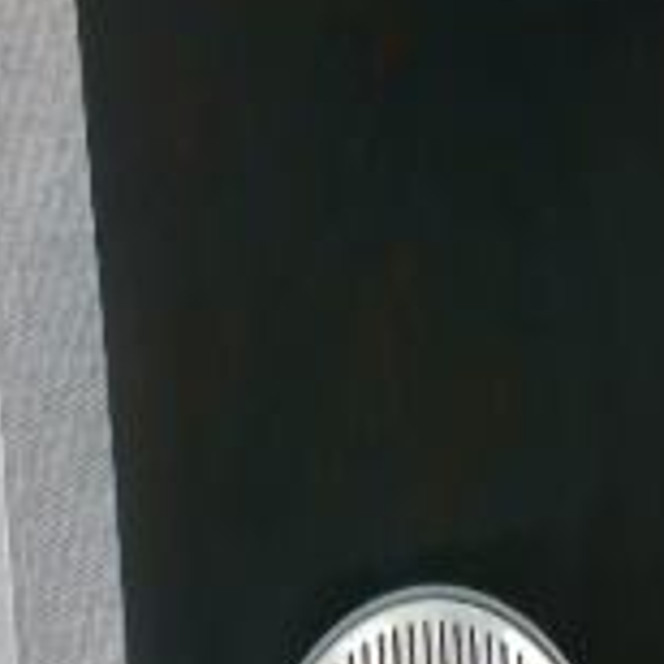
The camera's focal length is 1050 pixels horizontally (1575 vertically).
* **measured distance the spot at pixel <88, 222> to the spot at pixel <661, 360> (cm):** 23.4
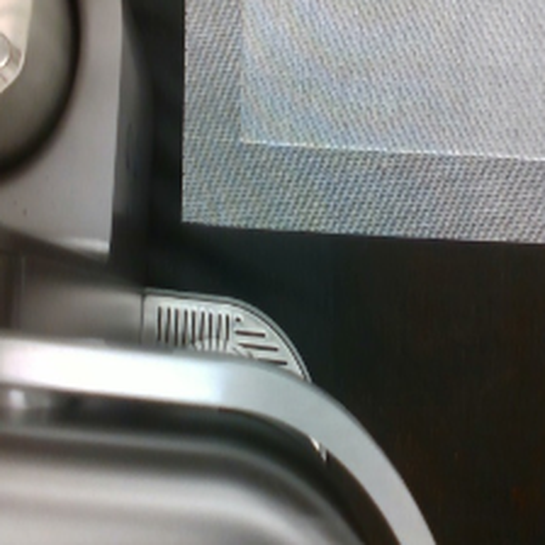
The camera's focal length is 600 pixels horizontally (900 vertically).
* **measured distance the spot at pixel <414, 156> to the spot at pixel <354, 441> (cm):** 32.7
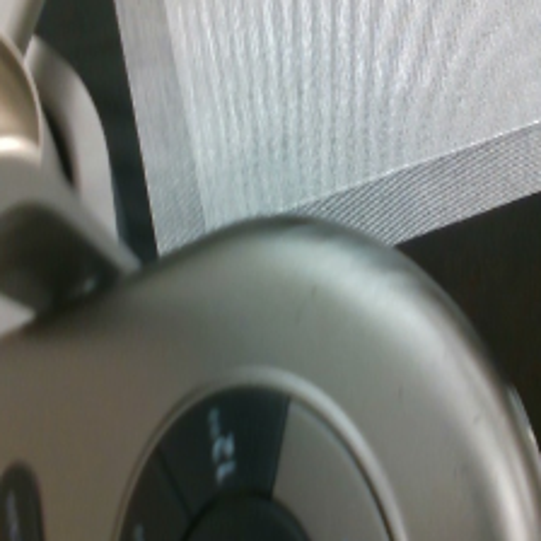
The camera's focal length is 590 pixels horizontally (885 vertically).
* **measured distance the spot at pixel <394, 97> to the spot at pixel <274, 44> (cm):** 11.1
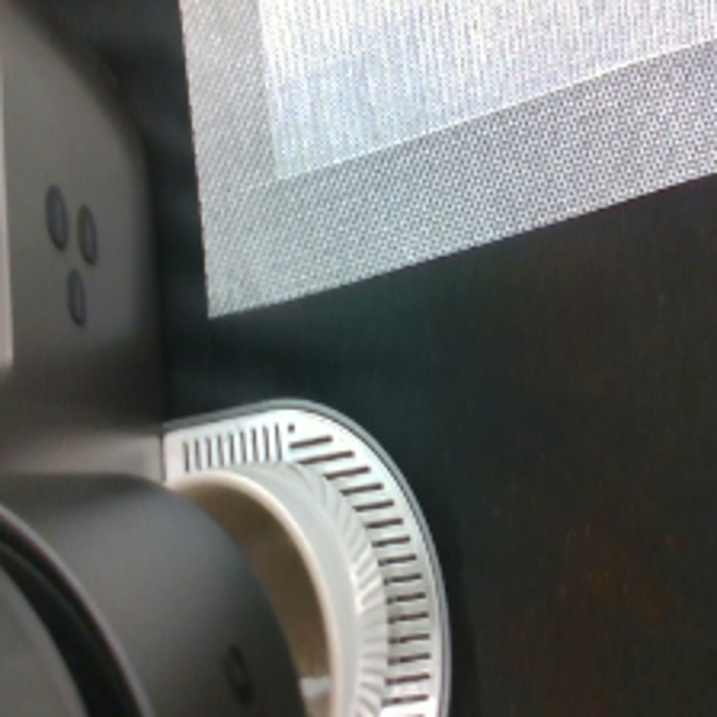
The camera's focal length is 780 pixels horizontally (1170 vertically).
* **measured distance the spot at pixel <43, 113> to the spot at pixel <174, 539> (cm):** 19.0
